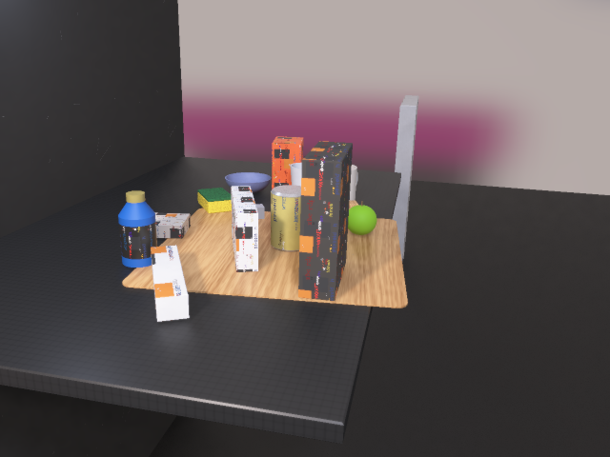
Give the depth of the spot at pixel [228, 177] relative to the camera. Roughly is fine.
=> About 1410 millimeters
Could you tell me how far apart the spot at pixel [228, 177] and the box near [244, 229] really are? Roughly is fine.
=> About 556 millimeters
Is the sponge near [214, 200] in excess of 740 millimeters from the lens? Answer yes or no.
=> Yes
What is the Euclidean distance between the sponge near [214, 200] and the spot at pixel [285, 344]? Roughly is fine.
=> About 571 millimeters
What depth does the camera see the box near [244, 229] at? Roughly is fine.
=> About 880 millimeters
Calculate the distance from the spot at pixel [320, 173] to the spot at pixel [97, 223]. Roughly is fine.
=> About 594 millimeters
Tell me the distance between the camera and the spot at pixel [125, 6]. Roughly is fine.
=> About 1378 millimeters
